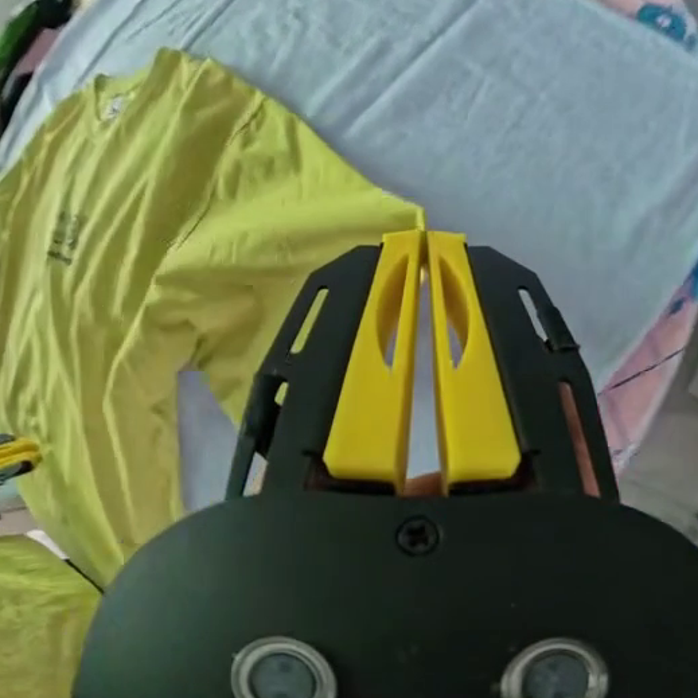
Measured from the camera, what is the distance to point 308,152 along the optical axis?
0.29 metres

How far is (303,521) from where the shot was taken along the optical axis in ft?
0.18

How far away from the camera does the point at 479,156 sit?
24.5 cm

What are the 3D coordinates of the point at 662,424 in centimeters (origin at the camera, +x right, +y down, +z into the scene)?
(92.1, 29.2, 89.2)

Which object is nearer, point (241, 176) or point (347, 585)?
point (347, 585)

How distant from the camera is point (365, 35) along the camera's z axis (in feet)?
0.92

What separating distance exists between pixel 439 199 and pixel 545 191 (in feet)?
0.27

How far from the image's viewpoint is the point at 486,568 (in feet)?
0.16

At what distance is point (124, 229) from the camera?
38.9 centimetres

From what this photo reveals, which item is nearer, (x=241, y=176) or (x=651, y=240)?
(x=651, y=240)

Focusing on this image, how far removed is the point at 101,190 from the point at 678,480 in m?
1.56

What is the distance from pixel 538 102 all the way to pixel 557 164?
5.8 cm

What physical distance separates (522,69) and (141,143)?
45.0 centimetres

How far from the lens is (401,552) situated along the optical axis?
0.05 m

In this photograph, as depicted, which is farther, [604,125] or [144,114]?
[144,114]

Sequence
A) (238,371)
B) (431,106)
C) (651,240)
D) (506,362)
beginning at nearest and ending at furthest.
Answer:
(506,362) < (651,240) < (431,106) < (238,371)

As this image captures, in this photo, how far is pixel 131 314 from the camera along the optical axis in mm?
381

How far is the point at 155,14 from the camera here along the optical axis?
0.43 meters

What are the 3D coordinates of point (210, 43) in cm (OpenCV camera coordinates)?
(-20.1, -36.7, 36.5)

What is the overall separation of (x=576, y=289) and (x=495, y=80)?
185 millimetres

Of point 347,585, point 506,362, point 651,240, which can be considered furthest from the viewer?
point 651,240

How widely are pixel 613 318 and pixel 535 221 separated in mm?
89

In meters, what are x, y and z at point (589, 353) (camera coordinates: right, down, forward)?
(0.160, 0.010, 0.221)
